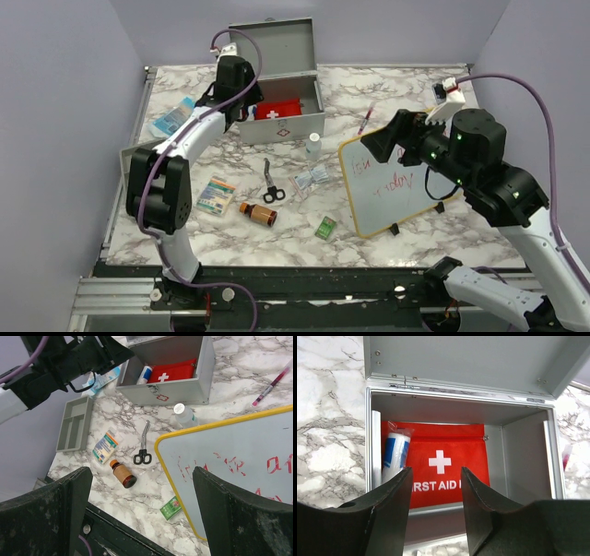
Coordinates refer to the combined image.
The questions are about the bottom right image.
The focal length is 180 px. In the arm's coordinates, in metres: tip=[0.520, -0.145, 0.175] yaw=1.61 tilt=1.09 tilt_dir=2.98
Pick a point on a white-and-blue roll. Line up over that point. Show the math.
White-and-blue roll: at (395, 456)
Spot straight below the gripper: (406, 475)
Offset right in the image ≈ -0.023 m
Offset up in the image ≈ 0.023 m
Image right, in the arm's axes = (cos(yaw), sin(yaw)) = (cos(1.61), sin(1.61)) = (-0.039, 0.999)
Image up, in the arm's axes = (-sin(yaw), cos(yaw)) = (-0.999, -0.039)
Move = offset right × image right + offset up × image up = -0.023 × (-0.039, 0.999) + 0.023 × (-0.999, -0.039) = (-0.022, -0.024) m
New position = tip + move = (0.520, -0.145) + (-0.022, -0.024) = (0.498, -0.169) m
Length of the move = √((-0.022)² + (-0.024)²) = 0.033 m
Lined up before moving (within 0.02 m)? 0.033 ≥ 0.02, so no
